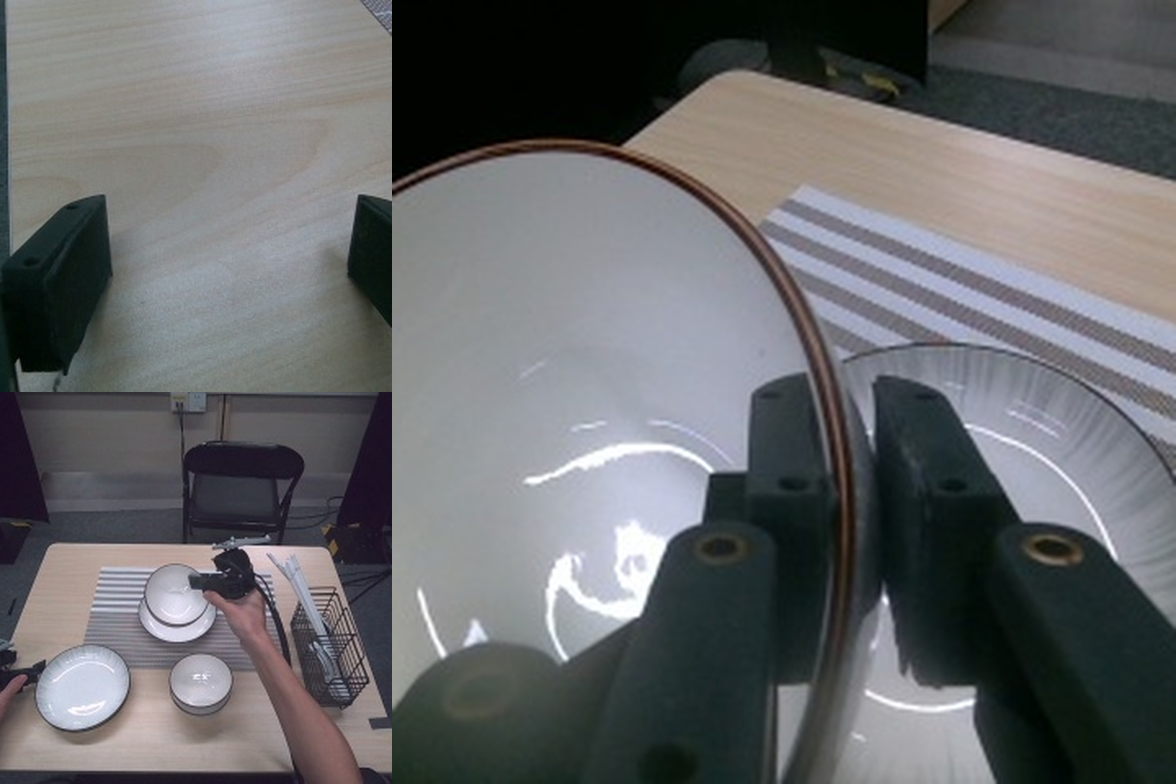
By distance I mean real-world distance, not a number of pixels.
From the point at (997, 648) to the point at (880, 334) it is 29.9cm.
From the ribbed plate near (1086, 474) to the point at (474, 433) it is 22.1cm.
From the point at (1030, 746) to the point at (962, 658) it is 1.6cm.
